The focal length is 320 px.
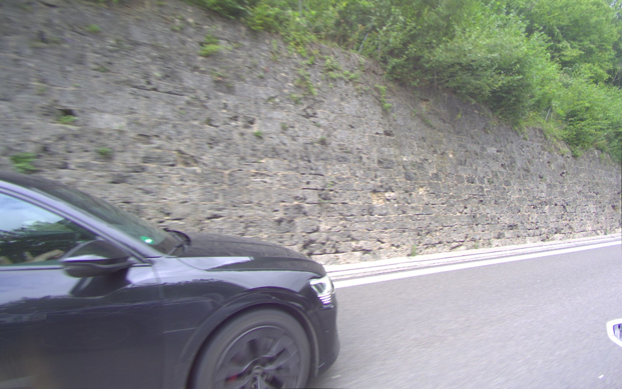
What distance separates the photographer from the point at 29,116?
15.0ft

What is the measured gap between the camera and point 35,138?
179 inches

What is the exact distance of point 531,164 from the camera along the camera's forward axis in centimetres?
1202

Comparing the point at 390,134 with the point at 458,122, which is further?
the point at 458,122

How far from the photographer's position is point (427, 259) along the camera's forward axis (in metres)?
7.43

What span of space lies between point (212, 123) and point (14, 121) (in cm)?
274

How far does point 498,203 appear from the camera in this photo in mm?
10250

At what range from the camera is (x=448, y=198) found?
9.01 meters

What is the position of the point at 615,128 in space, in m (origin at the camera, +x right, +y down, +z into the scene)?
(16.11, -3.50, 17.01)

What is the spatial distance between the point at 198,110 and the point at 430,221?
6118 millimetres

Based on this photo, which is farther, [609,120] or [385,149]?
[609,120]

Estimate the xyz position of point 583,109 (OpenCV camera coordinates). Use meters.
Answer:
(12.31, -3.84, 14.52)

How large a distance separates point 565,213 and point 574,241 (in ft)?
6.63

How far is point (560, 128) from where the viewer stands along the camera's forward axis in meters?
14.2

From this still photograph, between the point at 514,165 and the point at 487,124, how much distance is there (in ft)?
6.19

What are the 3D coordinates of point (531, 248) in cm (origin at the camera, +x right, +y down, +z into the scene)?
(645, 145, 944)

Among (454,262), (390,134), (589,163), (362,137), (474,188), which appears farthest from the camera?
(589,163)

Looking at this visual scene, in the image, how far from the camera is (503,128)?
37.5ft

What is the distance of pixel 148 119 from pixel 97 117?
71 cm

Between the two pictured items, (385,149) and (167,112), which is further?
(385,149)

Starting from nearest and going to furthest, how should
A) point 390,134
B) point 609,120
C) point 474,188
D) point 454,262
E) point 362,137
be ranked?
1. point 454,262
2. point 362,137
3. point 390,134
4. point 474,188
5. point 609,120

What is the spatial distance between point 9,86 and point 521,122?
14484 millimetres

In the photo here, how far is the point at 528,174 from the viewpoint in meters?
11.7
